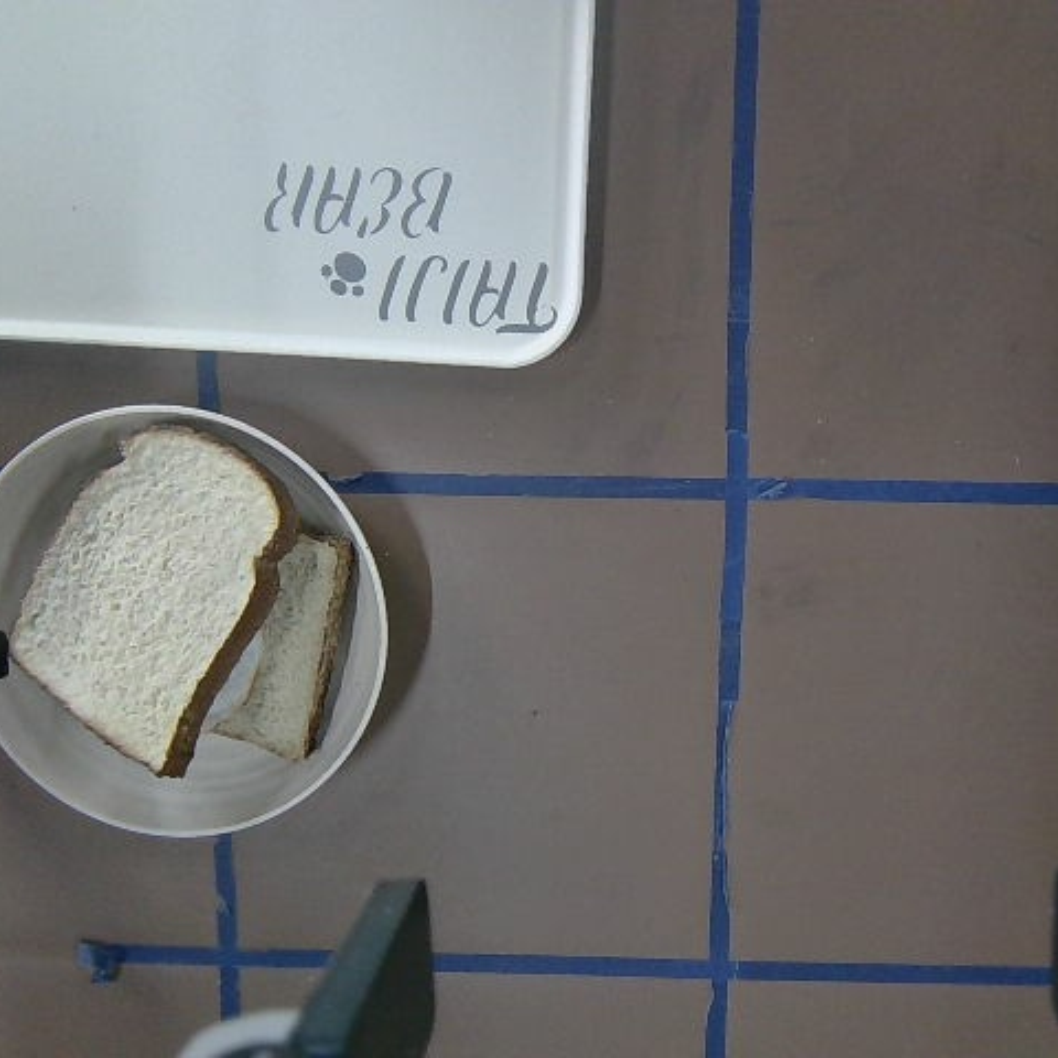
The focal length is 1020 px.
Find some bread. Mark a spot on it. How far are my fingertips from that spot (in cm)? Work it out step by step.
Where the fingertips would meet: pixel (736, 905), depth ≈ 16.0 cm
Bread: pixel (153, 589), depth ≈ 44.7 cm
Forward = object depth − fingertip depth = 44.7 − 16.0 = 28.7 cm
Right of the fingertips ≈ -23.7 cm
Down from the fingertips ≈ -3.0 cm
Distance = √(forward² + right² + down²) = √(28.7² + (-23.7)² + (-3.0)²) = 37.3 cm
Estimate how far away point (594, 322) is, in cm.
46.5
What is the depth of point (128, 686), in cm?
43.8
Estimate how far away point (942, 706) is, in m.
0.49
